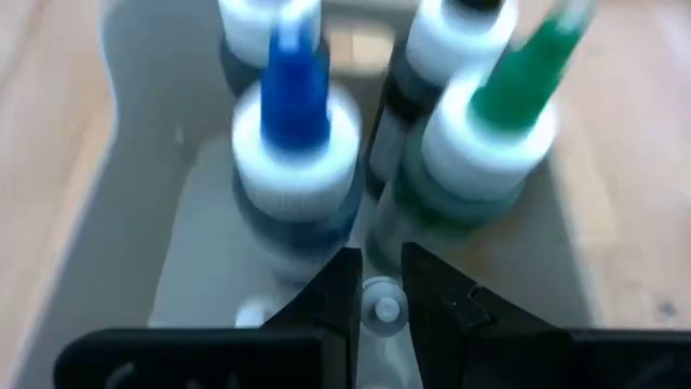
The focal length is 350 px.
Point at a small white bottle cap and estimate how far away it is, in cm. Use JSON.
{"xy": [457, 42], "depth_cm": 9.0}
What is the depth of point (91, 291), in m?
0.112
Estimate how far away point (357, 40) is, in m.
0.227
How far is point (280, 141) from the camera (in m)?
0.069
